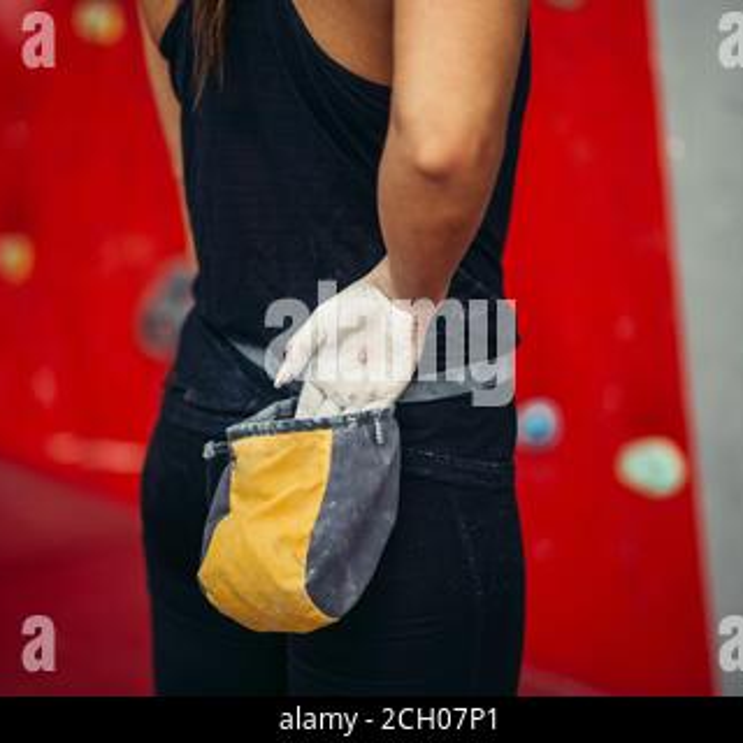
the green climbing hold near (653, 467) aperture needed: 0.08 m
depth of the green climbing hold near (653, 467): 1.91 m
est. length of the climbing hold near (166, 309): 0.13 m
